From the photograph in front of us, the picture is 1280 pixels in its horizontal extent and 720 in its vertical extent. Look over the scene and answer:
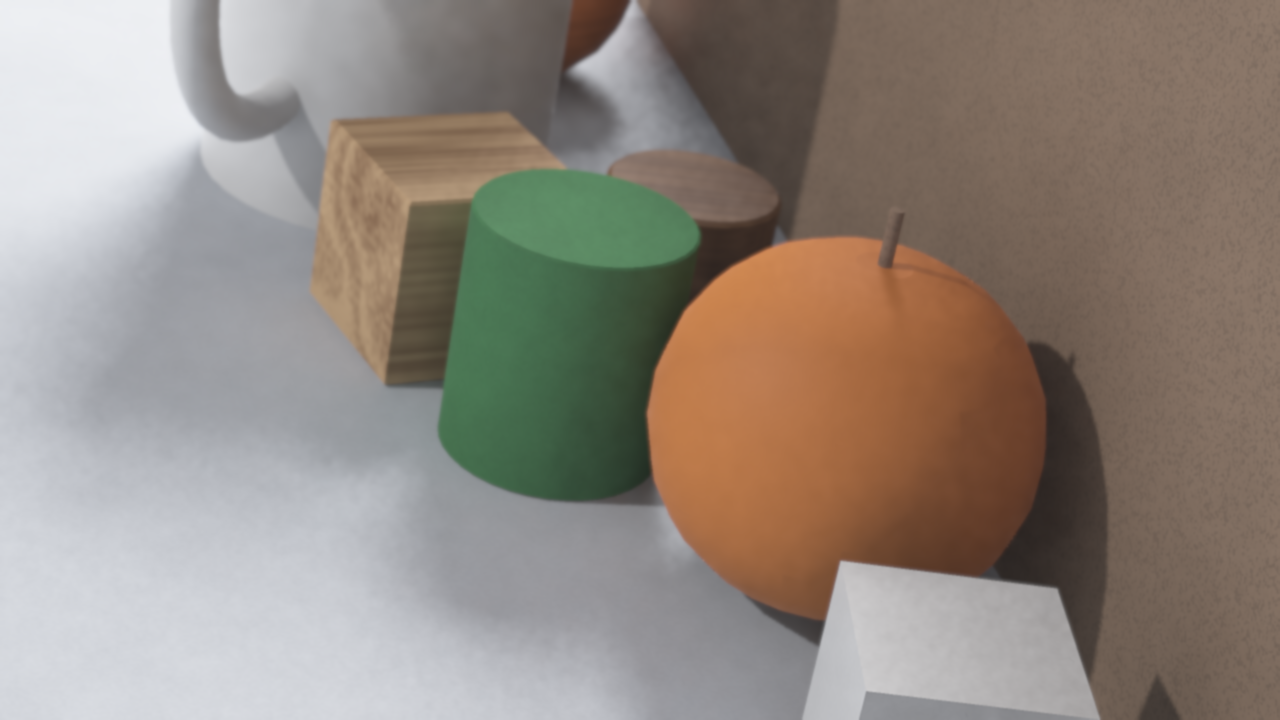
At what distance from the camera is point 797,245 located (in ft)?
1.399

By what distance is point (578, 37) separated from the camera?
611 mm

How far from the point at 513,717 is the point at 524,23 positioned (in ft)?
0.603

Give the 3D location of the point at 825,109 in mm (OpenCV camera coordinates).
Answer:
(41, -55, 554)

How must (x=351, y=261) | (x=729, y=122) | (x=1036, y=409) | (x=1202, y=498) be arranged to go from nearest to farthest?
(x=1202, y=498)
(x=1036, y=409)
(x=351, y=261)
(x=729, y=122)

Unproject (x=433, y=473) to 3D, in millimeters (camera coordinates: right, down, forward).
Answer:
(-37, 21, 456)

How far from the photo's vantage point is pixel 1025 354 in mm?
421

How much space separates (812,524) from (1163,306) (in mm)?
66

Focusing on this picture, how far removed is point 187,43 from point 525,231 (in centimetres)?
9.2

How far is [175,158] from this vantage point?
1.829 feet

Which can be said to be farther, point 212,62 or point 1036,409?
point 212,62

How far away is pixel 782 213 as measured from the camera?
0.578 metres

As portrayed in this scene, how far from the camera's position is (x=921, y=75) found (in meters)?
0.502

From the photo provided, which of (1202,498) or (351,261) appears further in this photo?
(351,261)

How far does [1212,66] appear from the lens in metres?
0.390

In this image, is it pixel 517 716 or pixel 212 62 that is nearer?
pixel 517 716

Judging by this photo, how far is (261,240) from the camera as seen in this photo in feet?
1.734

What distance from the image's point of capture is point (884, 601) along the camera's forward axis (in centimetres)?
37.8

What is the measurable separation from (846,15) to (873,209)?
0.047 meters

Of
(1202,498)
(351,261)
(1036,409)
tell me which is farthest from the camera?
(351,261)

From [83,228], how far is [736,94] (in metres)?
0.171

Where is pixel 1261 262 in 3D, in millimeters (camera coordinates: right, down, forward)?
(92, -14, 374)

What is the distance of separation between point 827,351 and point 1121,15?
0.078 m
